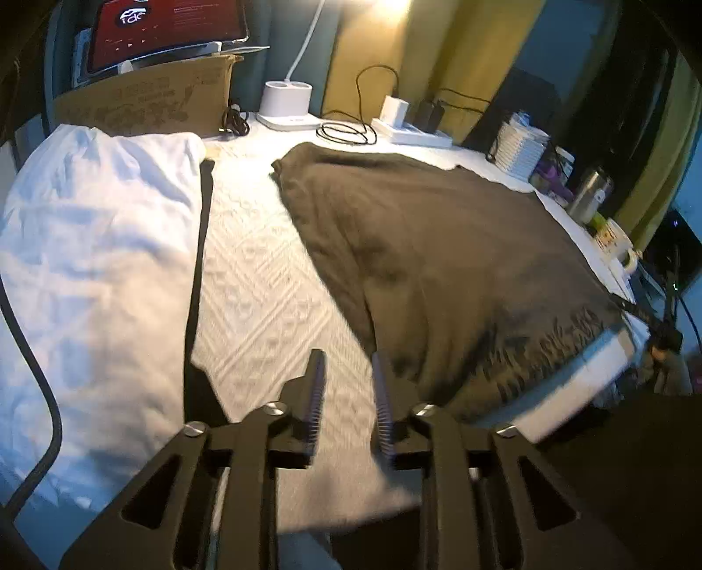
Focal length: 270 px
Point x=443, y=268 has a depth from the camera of 22.2 cm.
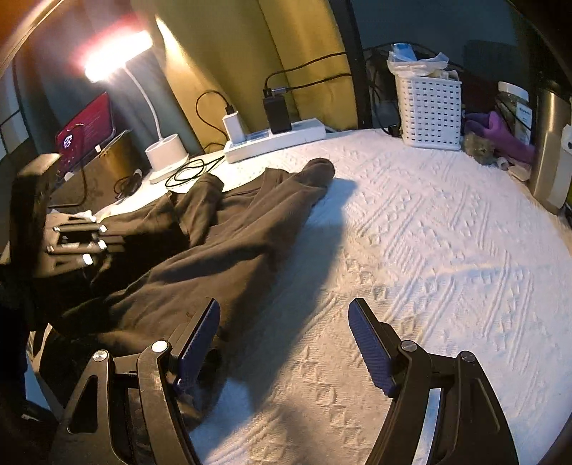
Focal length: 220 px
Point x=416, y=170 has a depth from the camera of 23.0 cm.
